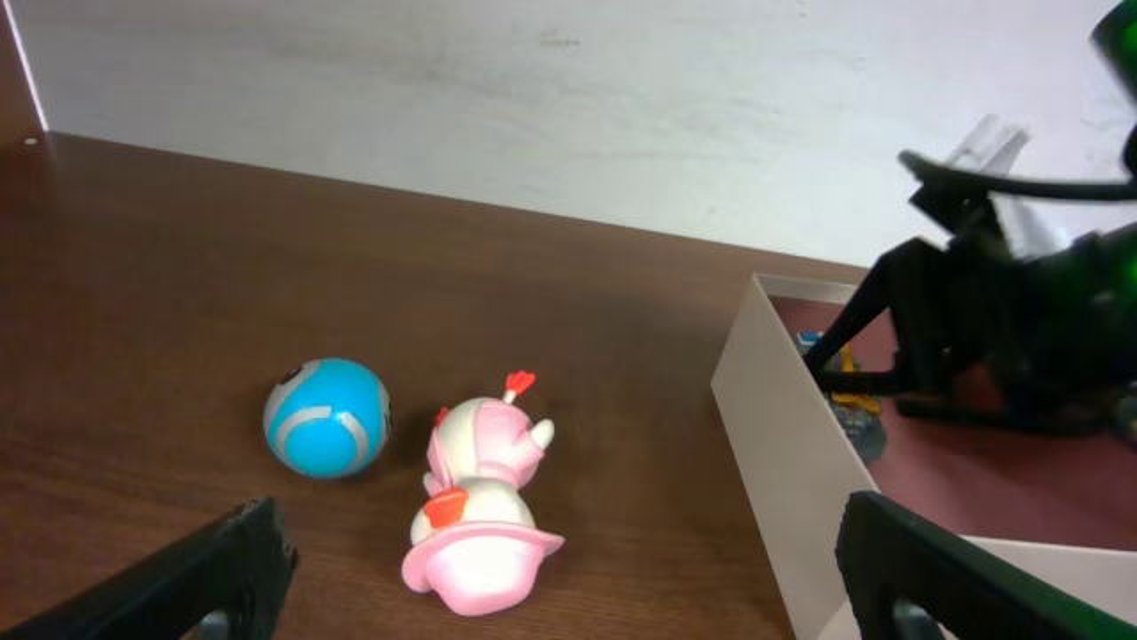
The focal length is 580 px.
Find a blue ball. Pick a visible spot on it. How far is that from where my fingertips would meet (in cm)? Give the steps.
Where the fingertips would meet: pixel (564, 525), depth ≈ 9.5 cm
Blue ball: pixel (329, 402), depth ≈ 26.6 cm
Forward = object depth − fingertip depth = 26.6 − 9.5 = 17.1 cm
Right of the fingertips ≈ -11.0 cm
Down from the fingertips ≈ 0.4 cm
Straight-line distance = √(forward² + right² + down²) = √(17.1² + (-11.0)² + 0.4²) = 20.3 cm
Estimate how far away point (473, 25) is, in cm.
53.3
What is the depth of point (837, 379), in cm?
28.0
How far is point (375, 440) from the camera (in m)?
0.280
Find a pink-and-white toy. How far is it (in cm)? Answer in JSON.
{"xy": [480, 550], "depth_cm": 22.7}
